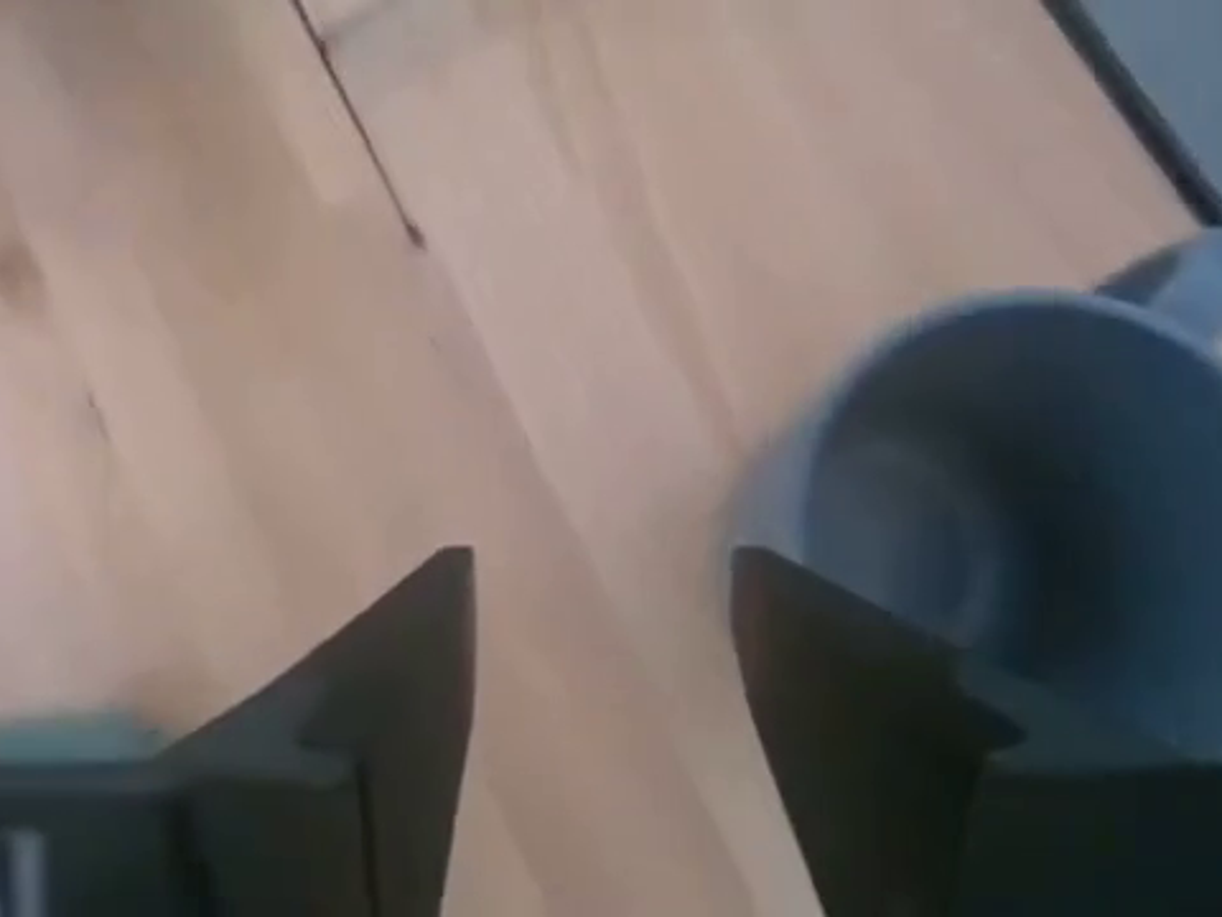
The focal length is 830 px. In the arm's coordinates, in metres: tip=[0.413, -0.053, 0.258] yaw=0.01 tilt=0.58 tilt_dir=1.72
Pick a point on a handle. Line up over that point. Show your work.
Handle: at (1200, 278)
Spot straight below the gripper: (601, 630)
Error right in the picture ≈ 0.109 m
Error up in the picture ≈ 0.060 m
Picture right, in the arm's axes = (cos(yaw), sin(yaw)) = (cos(0.01), sin(0.01)) = (1.000, 0.010)
Picture up, in the arm's axes = (-sin(yaw), cos(yaw)) = (-0.010, 1.000)
Move = error right × picture right + error up × picture up = 0.109 × (1.000, 0.010) + 0.060 × (-0.010, 1.000) = (0.108, 0.061) m
Target = tip + move = (0.413, -0.053) + (0.108, 0.061) = (0.521, 0.008) m
Distance to move = √(0.108² + 0.061²) = 0.124 m
Lined up before the move (within 0.02 m)? 0.124 ≥ 0.02, so no
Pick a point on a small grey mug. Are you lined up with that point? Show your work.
Small grey mug: at (1037, 480)
Spot straight below the gripper: (601, 630)
Error right in the picture ≈ 0.096 m
Error up in the picture ≈ 0.030 m
Picture right, in the arm's axes = (cos(yaw), sin(yaw)) = (cos(0.01), sin(0.01)) = (1.000, 0.010)
Picture up, in the arm's axes = (-sin(yaw), cos(yaw)) = (-0.010, 1.000)
Move = error right × picture right + error up × picture up = 0.096 × (1.000, 0.010) + 0.030 × (-0.010, 1.000) = (0.096, 0.031) m
Target = tip + move = (0.413, -0.053) + (0.096, 0.031) = (0.509, -0.022) m
Distance to move = √(0.096² + 0.031²) = 0.101 m
Lined up (within 0.02 m)? 0.101 ≥ 0.02, so no
